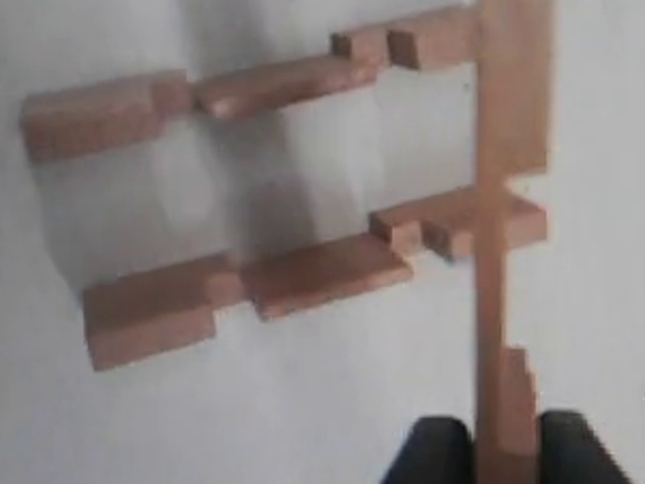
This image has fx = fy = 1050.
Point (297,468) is 0.0 cm above the table.
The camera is 17.8 cm above the table.
